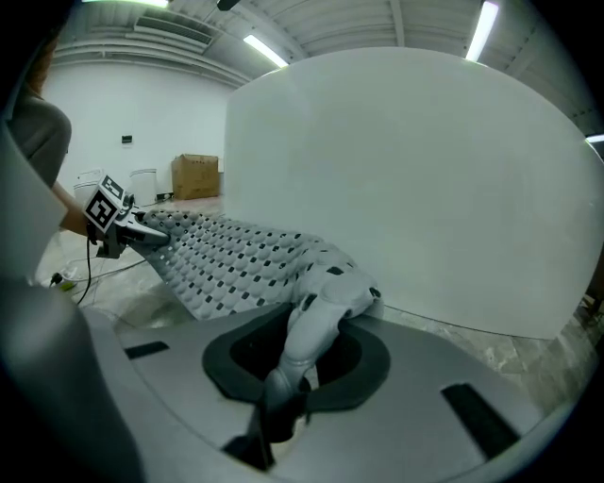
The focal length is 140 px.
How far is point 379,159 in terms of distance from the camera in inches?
8.92

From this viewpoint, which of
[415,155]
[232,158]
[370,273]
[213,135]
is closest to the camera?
[415,155]

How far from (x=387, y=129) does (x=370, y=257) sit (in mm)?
251

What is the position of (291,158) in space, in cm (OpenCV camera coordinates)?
(-2.7, -18.0, 31.4)

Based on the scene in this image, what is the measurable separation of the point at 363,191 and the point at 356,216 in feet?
0.17

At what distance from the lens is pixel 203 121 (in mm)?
1989

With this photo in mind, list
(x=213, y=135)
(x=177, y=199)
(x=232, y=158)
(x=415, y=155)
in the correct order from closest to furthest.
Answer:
(x=415, y=155)
(x=232, y=158)
(x=177, y=199)
(x=213, y=135)

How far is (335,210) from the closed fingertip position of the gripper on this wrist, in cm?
22.6

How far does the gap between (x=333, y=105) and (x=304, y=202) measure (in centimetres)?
22.5

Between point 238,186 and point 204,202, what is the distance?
1.31 metres

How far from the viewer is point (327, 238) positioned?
31.5cm

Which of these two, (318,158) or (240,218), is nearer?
(318,158)

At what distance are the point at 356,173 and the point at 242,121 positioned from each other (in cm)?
40.1

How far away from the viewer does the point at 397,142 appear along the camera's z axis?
201 millimetres

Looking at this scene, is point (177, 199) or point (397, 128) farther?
point (177, 199)

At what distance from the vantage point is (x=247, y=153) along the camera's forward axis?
1.240 ft

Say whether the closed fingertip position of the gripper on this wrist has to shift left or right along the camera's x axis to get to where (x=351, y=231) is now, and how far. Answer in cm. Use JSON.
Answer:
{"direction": "right", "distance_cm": 10.9}

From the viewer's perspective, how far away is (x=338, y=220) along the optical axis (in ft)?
0.96

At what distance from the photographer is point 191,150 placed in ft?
6.59

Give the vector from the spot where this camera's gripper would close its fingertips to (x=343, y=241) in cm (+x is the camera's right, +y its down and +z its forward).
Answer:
(9.6, -3.7, 19.1)

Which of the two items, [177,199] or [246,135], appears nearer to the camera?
[246,135]

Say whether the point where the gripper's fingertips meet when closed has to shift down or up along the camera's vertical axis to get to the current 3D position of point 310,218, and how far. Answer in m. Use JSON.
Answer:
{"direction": "up", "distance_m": 0.090}

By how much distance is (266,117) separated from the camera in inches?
12.44

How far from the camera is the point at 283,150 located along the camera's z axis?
0.32 metres

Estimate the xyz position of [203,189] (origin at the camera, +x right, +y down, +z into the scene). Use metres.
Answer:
(-1.398, -0.640, 1.723)

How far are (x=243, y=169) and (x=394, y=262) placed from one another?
0.47 metres

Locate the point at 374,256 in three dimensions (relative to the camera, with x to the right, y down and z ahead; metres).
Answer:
(0.147, 0.045, 0.271)
